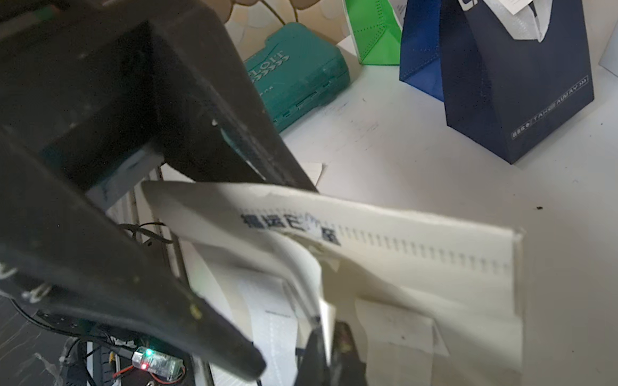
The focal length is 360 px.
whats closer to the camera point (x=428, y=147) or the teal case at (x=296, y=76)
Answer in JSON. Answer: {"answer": "point (x=428, y=147)"}
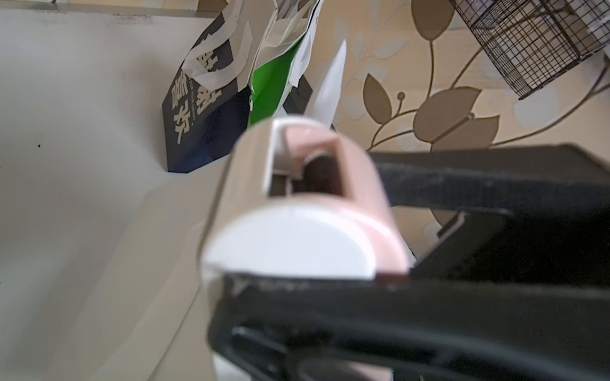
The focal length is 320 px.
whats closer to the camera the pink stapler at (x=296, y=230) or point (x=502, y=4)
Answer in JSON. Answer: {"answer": "pink stapler at (x=296, y=230)"}
